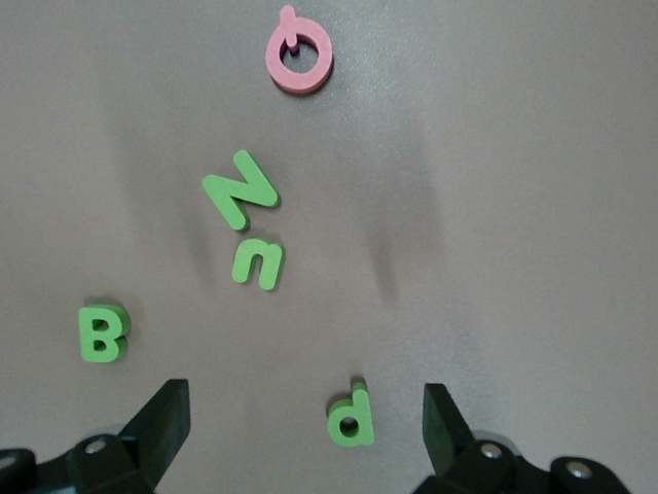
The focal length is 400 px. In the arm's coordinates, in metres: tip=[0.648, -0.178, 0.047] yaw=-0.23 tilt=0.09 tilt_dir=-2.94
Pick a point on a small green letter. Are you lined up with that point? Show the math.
Small green letter: pixel (104, 323)
Where the gripper would land: (321, 353)
Offset right in the image ≈ -0.123 m
Offset up in the image ≈ 0.015 m
Image right, in the arm's axes = (cos(yaw), sin(yaw)) = (cos(-0.23), sin(-0.23)) = (0.974, -0.228)
Image up, in the arm's axes = (-sin(yaw), cos(yaw)) = (0.228, 0.974)
Move = offset right × image right + offset up × image up = -0.123 × (0.974, -0.228) + 0.015 × (0.228, 0.974) = (-0.116, 0.043) m
New position = tip + move = (0.648, -0.178) + (-0.116, 0.043) = (0.532, -0.135) m
Length of the move = √((-0.116)² + 0.043²) = 0.124 m
Lined up (within 0.02 m)? 0.124 ≥ 0.02, so no
